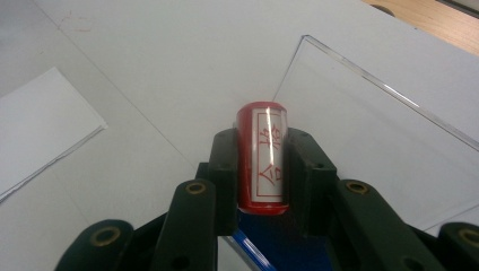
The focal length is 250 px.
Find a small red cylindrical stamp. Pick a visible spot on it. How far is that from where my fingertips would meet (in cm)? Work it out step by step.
Where the fingertips would meet: pixel (258, 149), depth: about 11.2 cm
Small red cylindrical stamp: pixel (261, 124), depth: about 9.8 cm
Ahead = object depth - fingertip depth = 9.8 - 11.2 = -1.4 cm
Right of the fingertips: about 0.0 cm
Down from the fingertips: about -1.1 cm
Distance = sqrt(ahead^2 + right^2 + down^2) = sqrt((-1.4)^2 + 0.0^2 + (-1.1)^2) = 1.8 cm
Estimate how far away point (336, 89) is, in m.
0.252
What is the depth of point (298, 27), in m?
0.294
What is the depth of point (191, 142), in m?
0.228
